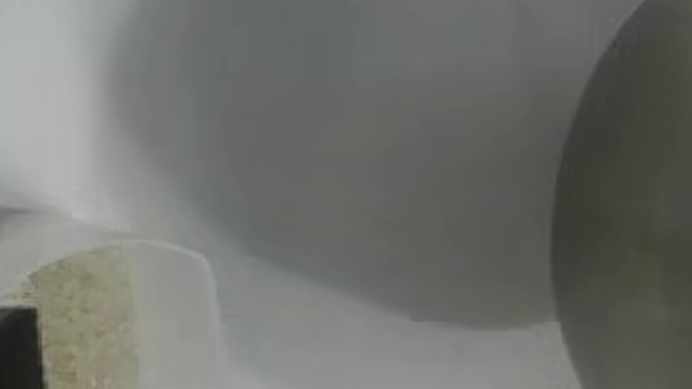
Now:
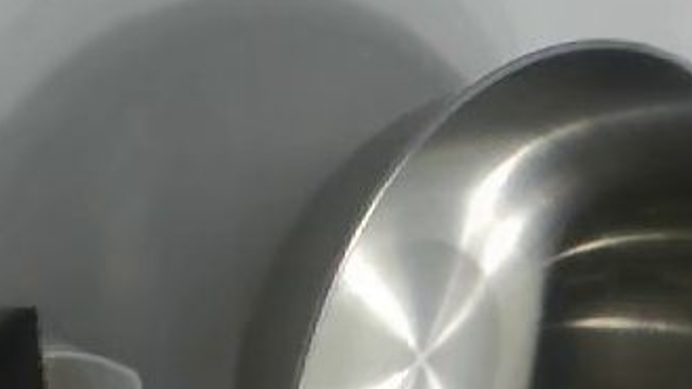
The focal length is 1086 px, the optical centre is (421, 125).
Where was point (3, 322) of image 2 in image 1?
on the gripper
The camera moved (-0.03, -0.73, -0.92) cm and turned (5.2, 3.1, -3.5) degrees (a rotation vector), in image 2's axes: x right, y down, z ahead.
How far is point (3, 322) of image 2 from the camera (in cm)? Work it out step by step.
Match in image 1: it moves with the camera, so can't triangulate
Depth by eye: about 11.1 cm
